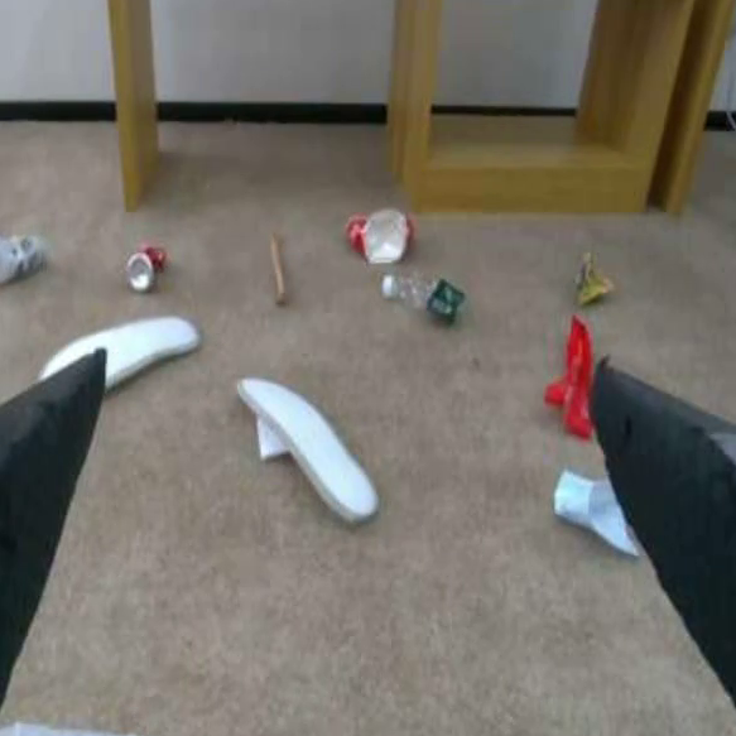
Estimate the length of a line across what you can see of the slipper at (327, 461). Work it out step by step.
Actual size ≈ 22.3 cm
Opposite edges: (240, 396), (378, 500)
Size in pixels = √((378 − 240)² + (500 − 396)²) = 173 px
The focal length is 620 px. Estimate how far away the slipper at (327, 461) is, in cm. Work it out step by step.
Depth = focal length × actual size / size in pixels = 620 × 22.3 / 173 = 79.9 cm
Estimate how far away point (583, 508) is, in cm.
73.7
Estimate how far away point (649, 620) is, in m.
0.649
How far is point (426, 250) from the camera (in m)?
1.287
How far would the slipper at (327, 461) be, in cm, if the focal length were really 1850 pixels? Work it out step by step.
Depth = focal length × actual size / size in pixels = 1850 × 22.3 / 173 = 238.5 cm
